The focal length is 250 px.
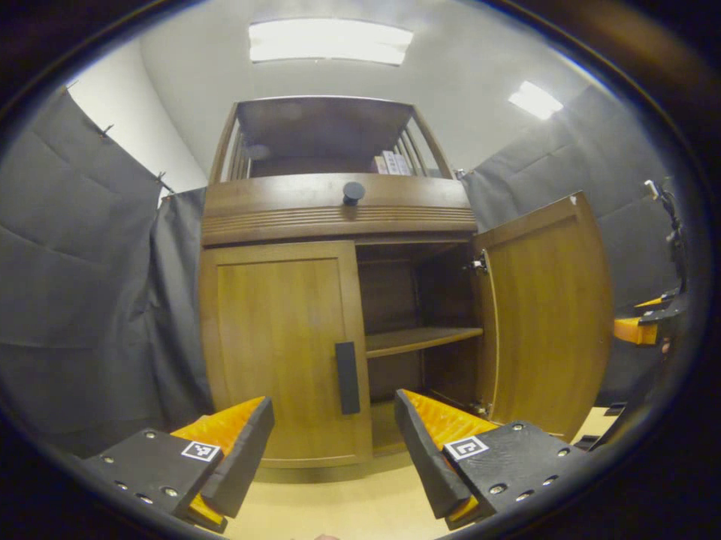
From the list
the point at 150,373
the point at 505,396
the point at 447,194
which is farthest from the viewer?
the point at 150,373

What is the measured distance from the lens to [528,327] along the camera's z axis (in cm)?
36.2

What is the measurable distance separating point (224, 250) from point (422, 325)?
25.04 inches

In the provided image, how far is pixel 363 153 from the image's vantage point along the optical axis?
2.921 feet

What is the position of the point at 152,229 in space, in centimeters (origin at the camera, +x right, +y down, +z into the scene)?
(-113.9, -27.0, 94.9)

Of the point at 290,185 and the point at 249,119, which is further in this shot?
the point at 249,119

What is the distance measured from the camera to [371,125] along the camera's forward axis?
28.84 inches

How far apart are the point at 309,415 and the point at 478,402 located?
0.390 m

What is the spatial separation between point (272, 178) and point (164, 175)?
142.3 centimetres

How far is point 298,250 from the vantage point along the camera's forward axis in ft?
1.383

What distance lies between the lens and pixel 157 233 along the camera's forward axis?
958 mm

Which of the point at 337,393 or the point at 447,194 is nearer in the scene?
the point at 337,393

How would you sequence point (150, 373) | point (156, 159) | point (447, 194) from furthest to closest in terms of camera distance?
point (156, 159), point (150, 373), point (447, 194)

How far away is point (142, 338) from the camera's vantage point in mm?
711

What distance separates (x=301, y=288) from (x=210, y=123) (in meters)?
2.387

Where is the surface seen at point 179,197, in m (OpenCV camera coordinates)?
(-1.073, -0.517, 1.085)

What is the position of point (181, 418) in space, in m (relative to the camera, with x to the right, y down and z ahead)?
(-0.826, 0.826, 0.694)

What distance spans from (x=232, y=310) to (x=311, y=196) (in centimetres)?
28.8

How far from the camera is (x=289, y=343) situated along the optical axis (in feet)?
1.252

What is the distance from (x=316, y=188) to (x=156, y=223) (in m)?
1.171

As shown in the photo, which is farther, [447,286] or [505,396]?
[447,286]

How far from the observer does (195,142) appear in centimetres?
171.4

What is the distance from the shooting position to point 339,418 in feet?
1.226
